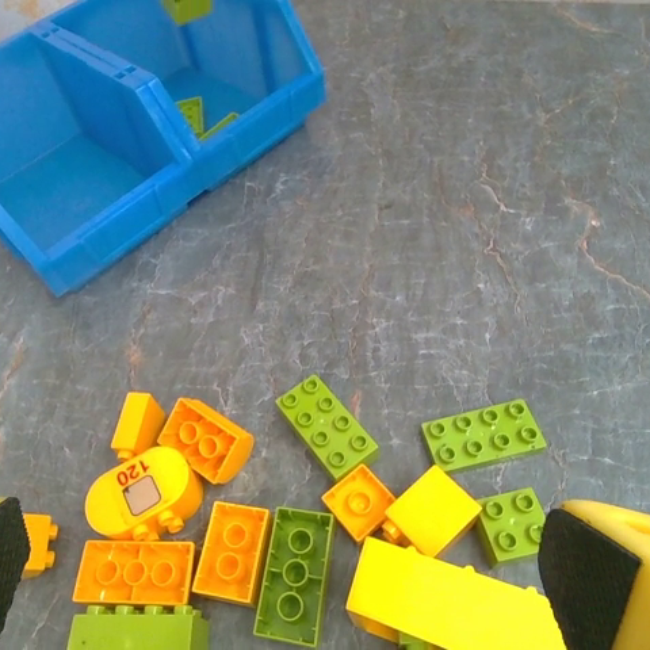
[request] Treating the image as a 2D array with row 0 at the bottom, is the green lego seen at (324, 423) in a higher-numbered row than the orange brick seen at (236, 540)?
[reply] yes
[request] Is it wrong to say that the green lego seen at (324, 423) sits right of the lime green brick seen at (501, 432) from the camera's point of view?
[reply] yes
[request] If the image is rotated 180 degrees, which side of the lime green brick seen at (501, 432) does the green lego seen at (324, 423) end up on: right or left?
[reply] right
